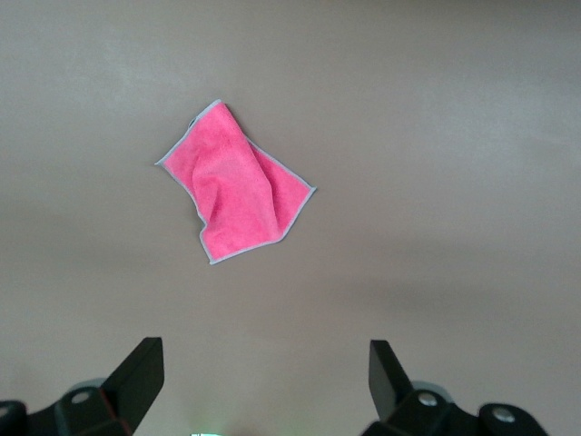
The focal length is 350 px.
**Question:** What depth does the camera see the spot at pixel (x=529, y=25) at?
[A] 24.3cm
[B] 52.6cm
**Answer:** [B] 52.6cm

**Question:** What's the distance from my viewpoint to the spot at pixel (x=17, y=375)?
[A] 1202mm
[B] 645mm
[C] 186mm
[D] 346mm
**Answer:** [B] 645mm

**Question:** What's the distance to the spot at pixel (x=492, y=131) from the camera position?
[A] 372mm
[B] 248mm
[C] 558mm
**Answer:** [C] 558mm

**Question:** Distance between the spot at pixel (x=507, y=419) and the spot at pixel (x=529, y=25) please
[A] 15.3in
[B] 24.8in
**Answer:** [B] 24.8in

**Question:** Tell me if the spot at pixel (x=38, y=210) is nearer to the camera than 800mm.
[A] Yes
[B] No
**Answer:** [A] Yes

